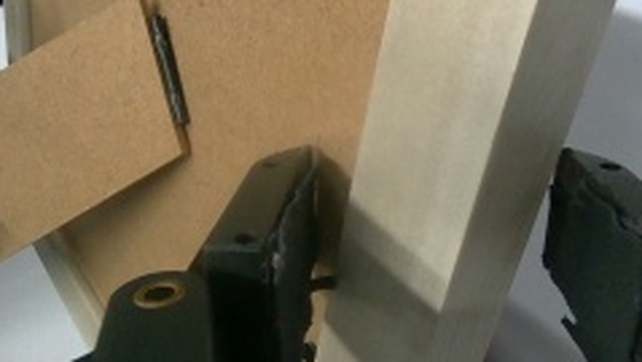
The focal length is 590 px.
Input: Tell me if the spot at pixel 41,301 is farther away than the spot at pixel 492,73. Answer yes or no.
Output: Yes.
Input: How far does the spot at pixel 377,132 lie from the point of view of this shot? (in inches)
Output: 3.4 inches.
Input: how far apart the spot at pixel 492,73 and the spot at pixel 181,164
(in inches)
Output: 5.0 inches.
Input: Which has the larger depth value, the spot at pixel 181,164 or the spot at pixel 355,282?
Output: The spot at pixel 181,164.
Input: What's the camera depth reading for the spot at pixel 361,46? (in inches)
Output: 3.7 inches.
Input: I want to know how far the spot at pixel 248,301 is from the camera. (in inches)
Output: 2.9 inches.
